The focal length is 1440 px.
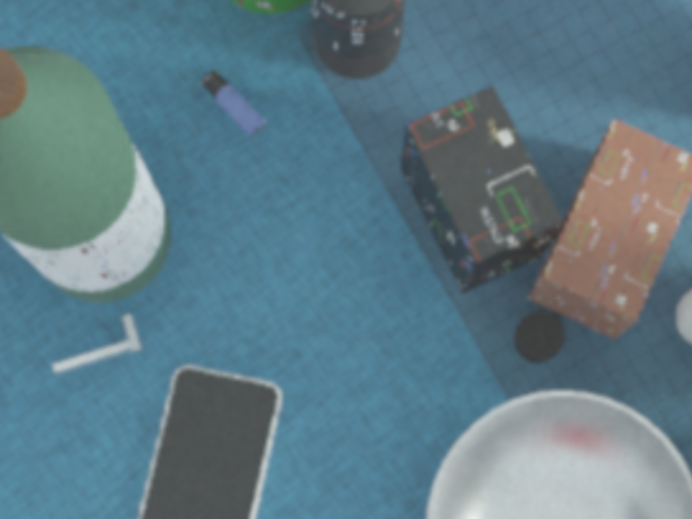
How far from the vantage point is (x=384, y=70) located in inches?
38.39

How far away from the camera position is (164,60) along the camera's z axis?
0.979m

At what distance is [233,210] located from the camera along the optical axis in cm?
95.7

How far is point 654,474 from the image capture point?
0.895m

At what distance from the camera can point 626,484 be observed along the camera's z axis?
90.7 centimetres

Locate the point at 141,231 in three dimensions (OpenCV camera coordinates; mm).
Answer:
(-119, -17, 852)

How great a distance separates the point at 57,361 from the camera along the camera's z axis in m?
0.931

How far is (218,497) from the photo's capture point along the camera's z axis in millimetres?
909

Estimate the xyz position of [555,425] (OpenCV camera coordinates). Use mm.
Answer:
(133, 106, 907)

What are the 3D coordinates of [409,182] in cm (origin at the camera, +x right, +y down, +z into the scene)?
(4.2, -5.1, 94.8)

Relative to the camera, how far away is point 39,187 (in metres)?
0.704

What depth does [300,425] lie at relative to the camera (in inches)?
36.48
